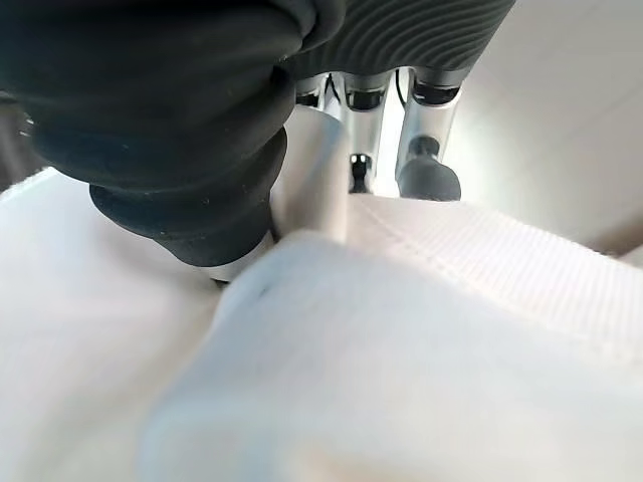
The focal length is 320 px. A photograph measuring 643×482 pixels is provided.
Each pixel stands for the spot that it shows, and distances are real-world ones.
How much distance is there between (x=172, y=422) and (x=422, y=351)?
5.2 cm

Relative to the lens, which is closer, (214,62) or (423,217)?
(214,62)

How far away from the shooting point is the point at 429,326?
0.215 feet

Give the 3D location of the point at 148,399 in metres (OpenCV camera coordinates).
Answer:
(-0.040, 0.036, 0.080)

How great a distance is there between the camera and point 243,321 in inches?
2.79

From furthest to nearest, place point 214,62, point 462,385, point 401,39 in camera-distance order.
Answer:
point 401,39, point 462,385, point 214,62

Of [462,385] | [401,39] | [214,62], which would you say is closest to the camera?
[214,62]

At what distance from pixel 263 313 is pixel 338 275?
1.9 cm

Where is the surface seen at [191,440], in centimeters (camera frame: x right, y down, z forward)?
(-2.3, 3.6, 6.3)

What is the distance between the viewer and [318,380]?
0.201ft

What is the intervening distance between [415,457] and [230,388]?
0.118 ft

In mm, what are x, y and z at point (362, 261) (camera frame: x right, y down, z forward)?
(13, 1, 74)

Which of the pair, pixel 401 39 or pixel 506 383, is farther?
pixel 401 39

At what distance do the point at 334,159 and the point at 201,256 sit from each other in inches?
1.71

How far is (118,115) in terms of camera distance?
0.041 m

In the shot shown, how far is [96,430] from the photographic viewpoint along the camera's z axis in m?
0.078

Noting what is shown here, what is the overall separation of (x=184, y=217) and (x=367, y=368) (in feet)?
0.148

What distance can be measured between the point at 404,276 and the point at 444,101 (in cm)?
10.5

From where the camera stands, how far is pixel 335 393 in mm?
60

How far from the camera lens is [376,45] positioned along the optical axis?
91mm

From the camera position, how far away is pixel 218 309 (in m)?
0.079

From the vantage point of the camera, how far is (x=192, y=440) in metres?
0.063

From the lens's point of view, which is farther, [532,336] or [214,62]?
[532,336]
